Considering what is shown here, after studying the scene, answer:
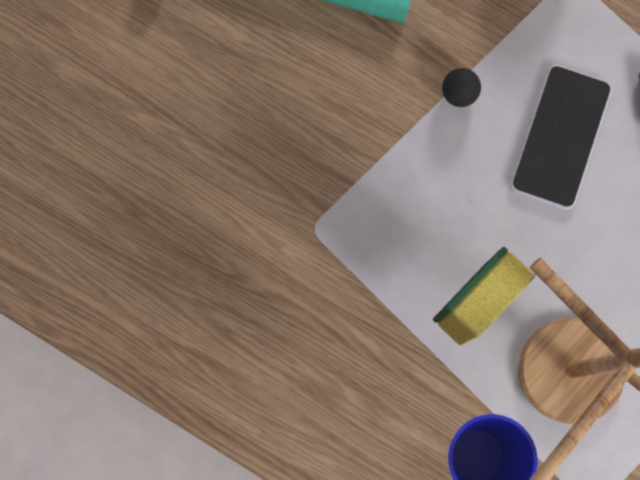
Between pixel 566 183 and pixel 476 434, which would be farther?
pixel 566 183

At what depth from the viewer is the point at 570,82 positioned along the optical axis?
108.0 centimetres

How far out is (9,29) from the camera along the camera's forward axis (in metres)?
1.101

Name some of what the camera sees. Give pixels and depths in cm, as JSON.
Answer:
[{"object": "cup", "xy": [492, 450], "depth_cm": 86.1}, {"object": "phone", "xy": [561, 137], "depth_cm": 107.0}]

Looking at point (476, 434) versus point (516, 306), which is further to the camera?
point (516, 306)

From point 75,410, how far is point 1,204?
0.932 meters

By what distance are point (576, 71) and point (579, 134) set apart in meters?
0.067

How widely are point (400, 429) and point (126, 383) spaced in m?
0.274

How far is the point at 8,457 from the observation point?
1911 mm

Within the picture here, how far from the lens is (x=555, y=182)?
106.3 cm

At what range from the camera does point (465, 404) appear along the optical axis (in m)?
1.034

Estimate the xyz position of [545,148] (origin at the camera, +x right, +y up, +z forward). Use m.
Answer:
(0.229, 0.093, 1.068)

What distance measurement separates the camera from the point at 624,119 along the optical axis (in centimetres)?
108.2

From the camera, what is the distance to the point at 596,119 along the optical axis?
1.073m

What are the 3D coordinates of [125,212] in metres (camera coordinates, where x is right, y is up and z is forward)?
(-0.198, 0.028, 1.068)

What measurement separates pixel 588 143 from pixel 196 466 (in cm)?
110.0

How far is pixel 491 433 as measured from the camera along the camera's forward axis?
0.857m
